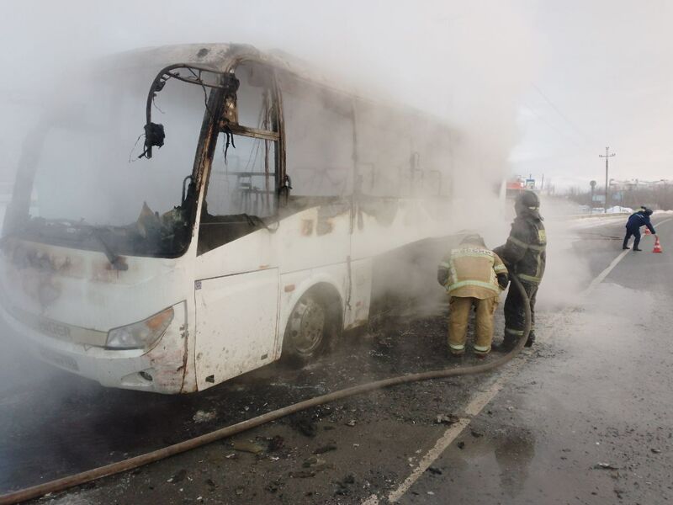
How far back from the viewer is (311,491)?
2678 millimetres

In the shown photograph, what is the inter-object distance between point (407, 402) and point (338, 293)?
4.18 ft

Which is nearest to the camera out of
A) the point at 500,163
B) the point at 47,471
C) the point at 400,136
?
the point at 47,471

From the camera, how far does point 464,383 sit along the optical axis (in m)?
4.25

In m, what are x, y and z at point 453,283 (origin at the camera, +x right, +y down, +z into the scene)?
(1.18, 0.31, 4.81)

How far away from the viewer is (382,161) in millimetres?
5289

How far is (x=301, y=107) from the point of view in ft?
13.5

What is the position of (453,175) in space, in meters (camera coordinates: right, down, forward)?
(1.74, -1.14, 7.04)

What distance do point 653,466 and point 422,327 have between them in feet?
10.4

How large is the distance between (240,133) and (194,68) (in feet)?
1.84

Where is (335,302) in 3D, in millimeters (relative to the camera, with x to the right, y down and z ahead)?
(-12, 490, 4637)

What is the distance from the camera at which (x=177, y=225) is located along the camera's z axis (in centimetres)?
304

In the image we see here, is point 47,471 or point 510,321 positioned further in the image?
point 510,321

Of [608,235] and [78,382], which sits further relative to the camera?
[608,235]

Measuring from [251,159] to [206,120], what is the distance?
0.57 metres

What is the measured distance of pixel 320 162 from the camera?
4.49 metres

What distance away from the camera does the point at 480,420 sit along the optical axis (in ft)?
11.7

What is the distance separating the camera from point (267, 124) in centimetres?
372

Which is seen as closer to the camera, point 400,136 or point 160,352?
point 160,352

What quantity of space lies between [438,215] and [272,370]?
3.45 meters

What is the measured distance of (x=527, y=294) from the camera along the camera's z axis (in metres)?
5.29

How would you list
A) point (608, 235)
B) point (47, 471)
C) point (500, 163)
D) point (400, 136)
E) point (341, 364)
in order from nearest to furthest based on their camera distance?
point (47, 471), point (341, 364), point (400, 136), point (500, 163), point (608, 235)

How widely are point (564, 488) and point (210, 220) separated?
2744 millimetres
